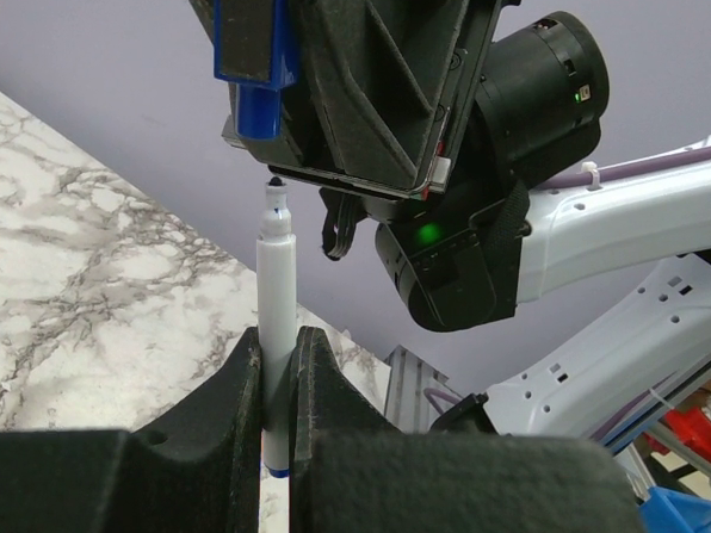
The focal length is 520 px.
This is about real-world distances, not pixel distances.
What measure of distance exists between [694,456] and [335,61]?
4.799 ft

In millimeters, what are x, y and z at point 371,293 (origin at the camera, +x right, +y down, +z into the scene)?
(21, 40, 749)

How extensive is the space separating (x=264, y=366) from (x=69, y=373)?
0.352 metres

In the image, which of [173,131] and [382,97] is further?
[173,131]

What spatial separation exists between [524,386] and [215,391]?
378 mm

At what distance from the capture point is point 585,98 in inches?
9.84

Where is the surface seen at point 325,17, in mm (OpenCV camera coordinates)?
(-6, -44, 92)

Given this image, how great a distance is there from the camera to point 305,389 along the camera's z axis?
95 mm

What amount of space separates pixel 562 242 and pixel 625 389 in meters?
0.169

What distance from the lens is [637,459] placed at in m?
1.046

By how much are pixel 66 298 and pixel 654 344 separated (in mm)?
484

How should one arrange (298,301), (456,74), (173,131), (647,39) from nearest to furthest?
(456,74)
(647,39)
(173,131)
(298,301)

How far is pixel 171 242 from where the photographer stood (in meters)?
0.635

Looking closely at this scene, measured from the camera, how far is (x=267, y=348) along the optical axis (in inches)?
4.66

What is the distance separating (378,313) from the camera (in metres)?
0.758

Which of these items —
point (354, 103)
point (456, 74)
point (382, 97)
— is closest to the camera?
point (354, 103)

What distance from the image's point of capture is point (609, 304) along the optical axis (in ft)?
2.302

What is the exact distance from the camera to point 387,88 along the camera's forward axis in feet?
0.470

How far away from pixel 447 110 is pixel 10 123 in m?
0.668

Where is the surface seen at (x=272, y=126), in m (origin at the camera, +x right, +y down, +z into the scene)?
(-0.017, -0.028, 0.102)

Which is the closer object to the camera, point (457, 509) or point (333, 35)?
point (457, 509)

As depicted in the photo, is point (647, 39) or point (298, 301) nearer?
point (647, 39)

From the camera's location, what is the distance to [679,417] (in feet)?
4.194
